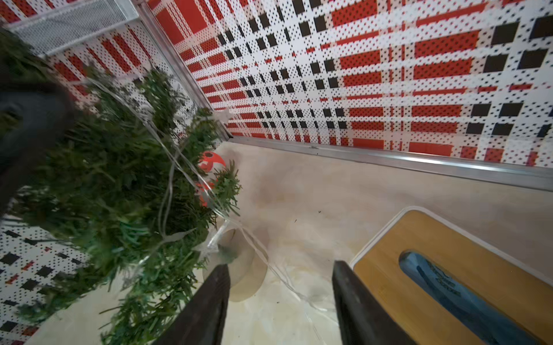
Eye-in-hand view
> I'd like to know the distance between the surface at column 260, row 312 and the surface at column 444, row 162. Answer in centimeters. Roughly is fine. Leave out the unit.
39
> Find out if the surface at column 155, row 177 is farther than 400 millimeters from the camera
no
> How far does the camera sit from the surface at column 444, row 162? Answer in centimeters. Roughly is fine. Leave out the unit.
35
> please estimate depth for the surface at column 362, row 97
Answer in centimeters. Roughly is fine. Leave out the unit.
38
